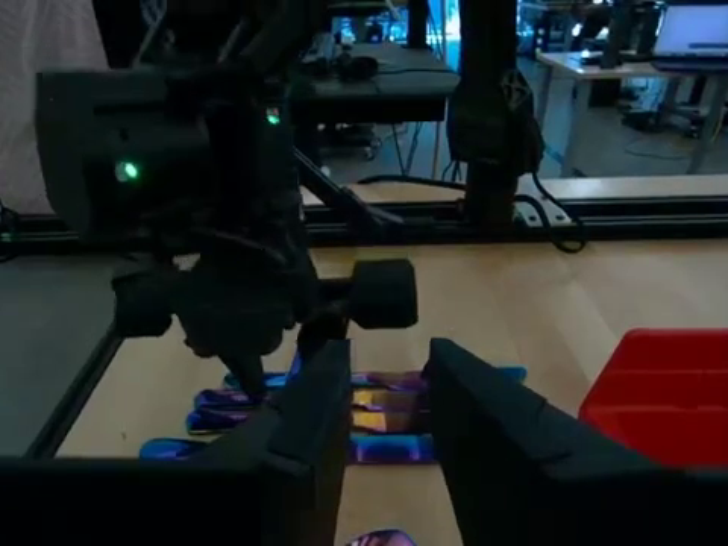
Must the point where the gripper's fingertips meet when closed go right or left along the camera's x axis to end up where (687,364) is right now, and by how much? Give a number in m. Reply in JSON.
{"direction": "right", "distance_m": 0.165}

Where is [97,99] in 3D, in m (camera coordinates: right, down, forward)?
(-0.113, -0.074, 0.202)

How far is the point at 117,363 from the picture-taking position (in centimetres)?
38.3

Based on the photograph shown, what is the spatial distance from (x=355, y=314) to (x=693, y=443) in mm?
203

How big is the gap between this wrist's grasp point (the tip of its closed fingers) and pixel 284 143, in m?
0.18

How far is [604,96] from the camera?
4109mm

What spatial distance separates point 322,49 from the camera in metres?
0.97

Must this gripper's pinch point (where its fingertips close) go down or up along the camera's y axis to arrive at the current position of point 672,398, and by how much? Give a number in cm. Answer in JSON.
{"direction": "down", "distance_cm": 4.9}

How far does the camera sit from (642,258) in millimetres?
515

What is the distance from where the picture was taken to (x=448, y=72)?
0.92 metres

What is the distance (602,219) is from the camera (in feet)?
1.81

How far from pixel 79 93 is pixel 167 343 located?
0.25 m

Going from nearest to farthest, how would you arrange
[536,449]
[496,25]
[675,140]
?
[536,449] → [496,25] → [675,140]

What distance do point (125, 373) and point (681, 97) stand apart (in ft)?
14.79

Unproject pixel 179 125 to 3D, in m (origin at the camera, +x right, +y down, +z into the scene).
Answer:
(-0.086, -0.069, 0.224)

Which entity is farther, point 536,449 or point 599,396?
point 599,396

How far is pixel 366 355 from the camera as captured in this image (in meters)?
0.39

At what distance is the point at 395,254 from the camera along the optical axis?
1.717ft

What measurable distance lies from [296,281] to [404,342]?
0.542ft

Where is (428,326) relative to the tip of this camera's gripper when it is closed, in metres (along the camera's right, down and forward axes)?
(0.050, 0.027, 0.313)

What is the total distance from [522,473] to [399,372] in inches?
12.50

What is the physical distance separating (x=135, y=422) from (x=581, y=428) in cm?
33.5

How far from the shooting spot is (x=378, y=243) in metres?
0.54

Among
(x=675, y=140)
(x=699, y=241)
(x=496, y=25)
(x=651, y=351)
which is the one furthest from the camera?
(x=675, y=140)

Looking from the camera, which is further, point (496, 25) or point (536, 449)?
point (496, 25)

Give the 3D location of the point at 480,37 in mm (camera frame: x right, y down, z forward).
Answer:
(103, -211, 446)

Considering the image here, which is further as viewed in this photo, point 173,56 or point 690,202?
point 690,202
